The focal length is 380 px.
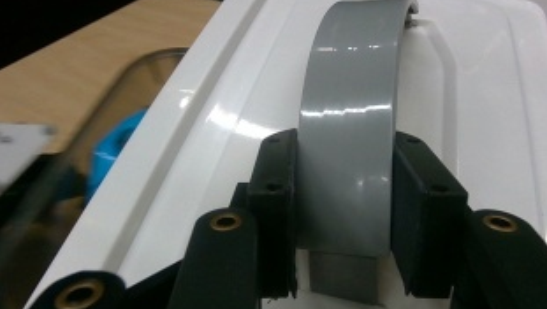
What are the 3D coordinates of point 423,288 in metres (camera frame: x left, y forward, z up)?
(-0.032, 0.080, -0.029)

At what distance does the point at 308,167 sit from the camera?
104 mm

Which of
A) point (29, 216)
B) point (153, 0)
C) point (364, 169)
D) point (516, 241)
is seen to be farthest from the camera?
point (153, 0)

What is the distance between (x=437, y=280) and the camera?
7.9 centimetres

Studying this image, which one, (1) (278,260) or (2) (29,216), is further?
(2) (29,216)

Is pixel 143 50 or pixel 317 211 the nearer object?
pixel 317 211

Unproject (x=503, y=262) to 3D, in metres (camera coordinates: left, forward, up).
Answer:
(-0.038, 0.060, -0.018)

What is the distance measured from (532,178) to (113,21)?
2.160ft

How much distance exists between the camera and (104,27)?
24.70 inches

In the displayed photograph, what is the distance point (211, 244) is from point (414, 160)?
0.050m

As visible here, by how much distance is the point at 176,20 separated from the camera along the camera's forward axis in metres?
0.629

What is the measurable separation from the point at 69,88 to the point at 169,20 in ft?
0.668

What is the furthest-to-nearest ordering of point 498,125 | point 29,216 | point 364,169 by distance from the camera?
1. point 29,216
2. point 498,125
3. point 364,169

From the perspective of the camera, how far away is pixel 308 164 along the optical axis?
104 mm

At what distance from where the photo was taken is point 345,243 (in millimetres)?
98

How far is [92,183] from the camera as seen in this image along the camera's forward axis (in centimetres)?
29.9

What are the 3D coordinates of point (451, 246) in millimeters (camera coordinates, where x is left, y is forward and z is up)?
(-36, 76, -19)

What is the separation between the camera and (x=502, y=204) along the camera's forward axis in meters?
0.127

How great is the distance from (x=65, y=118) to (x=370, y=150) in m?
0.460

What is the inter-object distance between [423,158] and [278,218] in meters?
0.038

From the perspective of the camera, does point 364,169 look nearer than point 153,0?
Yes

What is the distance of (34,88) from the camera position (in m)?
0.515

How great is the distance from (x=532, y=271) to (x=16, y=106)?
1.861ft
